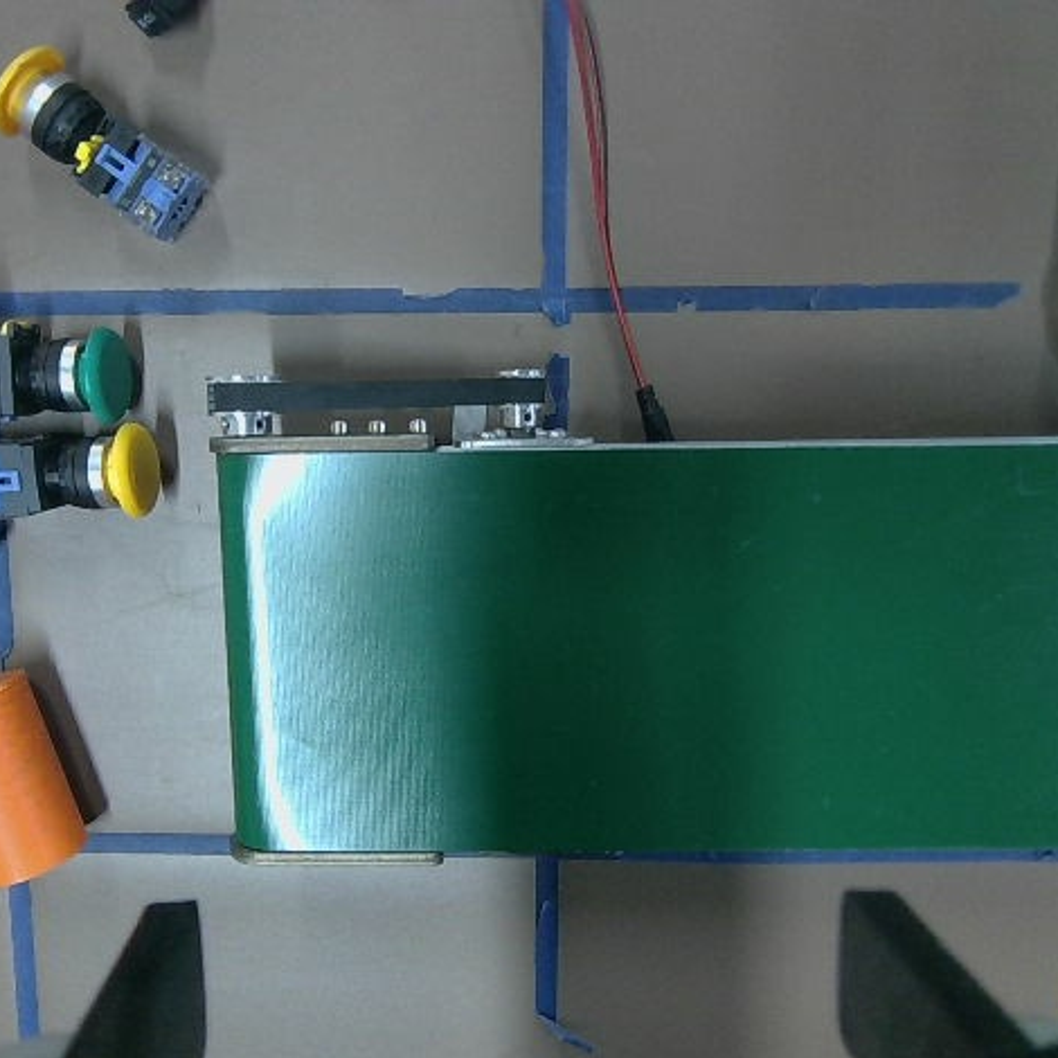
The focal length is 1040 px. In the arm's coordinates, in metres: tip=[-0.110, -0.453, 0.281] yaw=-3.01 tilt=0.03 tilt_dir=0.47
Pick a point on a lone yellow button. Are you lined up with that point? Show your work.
Lone yellow button: at (66, 124)
Where the gripper would land: (489, 632)
Offset right in the image: about -0.156 m
Offset up in the image: about 0.189 m
Image right, in the arm's axes = (cos(yaw), sin(yaw)) = (cos(-3.01), sin(-3.01)) = (-0.991, -0.131)
Image up, in the arm's axes = (-sin(yaw), cos(yaw)) = (0.131, -0.991)
Move = offset right * image right + offset up * image up = -0.156 * (-0.991, -0.131) + 0.189 * (0.131, -0.991) = (0.179, -0.167) m
Goal = tip + move = (-0.110, -0.453) + (0.179, -0.167) = (0.069, -0.620) m
Length of the move = sqrt(0.179^2 + (-0.167)^2) = 0.245 m
Lined up (within 0.02 m)? 0.245 >= 0.02, so no
